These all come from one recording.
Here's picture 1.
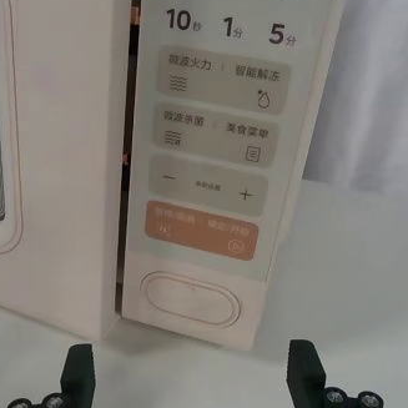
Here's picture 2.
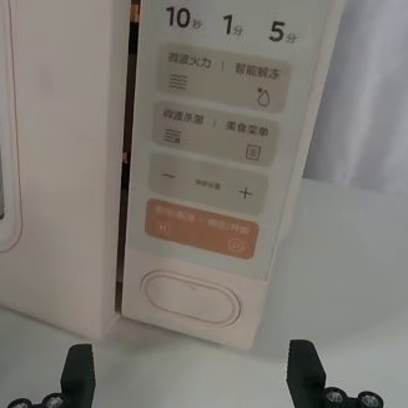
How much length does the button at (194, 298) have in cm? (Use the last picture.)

In real life, the button at (194, 298) is about 5.8 cm long.

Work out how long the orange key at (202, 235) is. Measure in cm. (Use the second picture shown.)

End to end, the orange key at (202, 235) spans about 5.8 cm.

